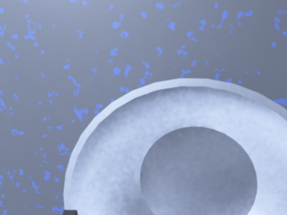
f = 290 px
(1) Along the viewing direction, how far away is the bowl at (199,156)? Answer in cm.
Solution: The distance from the camera to the bowl at (199,156) is 14.7 cm.
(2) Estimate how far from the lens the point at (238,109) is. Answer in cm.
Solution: The depth of the point at (238,109) is 12.5 cm.
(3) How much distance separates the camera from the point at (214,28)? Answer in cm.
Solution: The distance between the lens and the point at (214,28) is 13.8 cm.
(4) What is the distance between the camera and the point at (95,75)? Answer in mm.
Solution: The camera sees the point at (95,75) at a depth of 157 mm.
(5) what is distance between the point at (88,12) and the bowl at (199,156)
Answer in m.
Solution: The distance of the point at (88,12) from the bowl at (199,156) is about 0.093 m.
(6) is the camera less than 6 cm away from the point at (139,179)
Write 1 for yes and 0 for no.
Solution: 0
